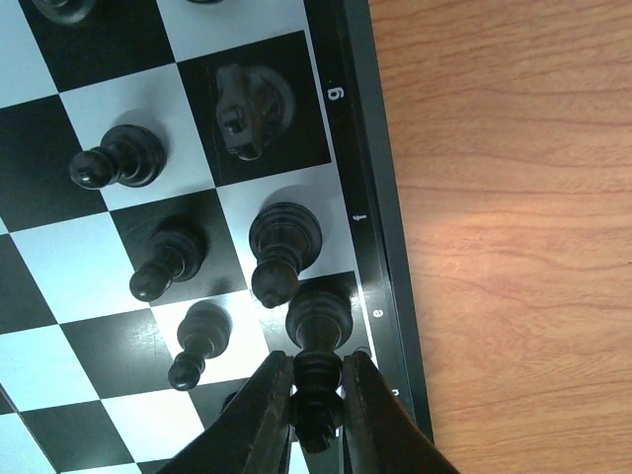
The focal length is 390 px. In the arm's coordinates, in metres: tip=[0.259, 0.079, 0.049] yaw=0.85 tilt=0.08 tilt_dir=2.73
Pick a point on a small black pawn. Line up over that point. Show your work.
Small black pawn: at (179, 244)
Where the gripper would land: (320, 373)
Offset right in the image ≈ -0.038 m
Offset up in the image ≈ 0.027 m
Image right, in the arm's axes = (cos(yaw), sin(yaw)) = (cos(0.85), sin(0.85)) = (0.660, 0.751)
Image up, in the arm's axes = (-sin(yaw), cos(yaw)) = (-0.751, 0.660)
Move = offset right · image right + offset up · image up = -0.038 · (0.660, 0.751) + 0.027 · (-0.751, 0.660) = (-0.045, -0.011) m
Goal = tip + move = (0.259, 0.079) + (-0.045, -0.011) = (0.214, 0.068) m
Length of the move = √((-0.045)² + (-0.011)²) = 0.046 m
Already lined up (within 0.02 m)? 0.046 ≥ 0.02, so no
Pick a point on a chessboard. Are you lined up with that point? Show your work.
Chessboard: at (91, 404)
Where the gripper would land: (320, 373)
Offset right in the image ≈ -0.081 m
Offset up in the image ≈ -0.037 m
Image right, in the arm's axes = (cos(yaw), sin(yaw)) = (cos(0.85), sin(0.85)) = (0.660, 0.751)
Image up, in the arm's axes = (-sin(yaw), cos(yaw)) = (-0.751, 0.660)
Move = offset right · image right + offset up · image up = -0.081 · (0.660, 0.751) + (-0.037) · (-0.751, 0.660) = (-0.026, -0.085) m
Goal = tip + move = (0.259, 0.079) + (-0.026, -0.085) = (0.233, -0.006) m
Length of the move = √((-0.026)² + (-0.085)²) = 0.089 m
Lined up (within 0.02 m)? 0.089 ≥ 0.02, so no
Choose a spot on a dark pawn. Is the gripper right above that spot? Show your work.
Dark pawn: at (130, 157)
Where the gripper would land: (320, 373)
Offset right in the image ≈ -0.046 m
Offset up in the image ≈ 0.050 m
Image right, in the arm's axes = (cos(yaw), sin(yaw)) = (cos(0.85), sin(0.85)) = (0.660, 0.751)
Image up, in the arm's axes = (-sin(yaw), cos(yaw)) = (-0.751, 0.660)
Move = offset right · image right + offset up · image up = -0.046 · (0.660, 0.751) + 0.050 · (-0.751, 0.660) = (-0.068, -0.002) m
Goal = tip + move = (0.259, 0.079) + (-0.068, -0.002) = (0.191, 0.077) m
Length of the move = √((-0.068)² + (-0.002)²) = 0.068 m
Lined up (within 0.02 m)? 0.068 ≥ 0.02, so no
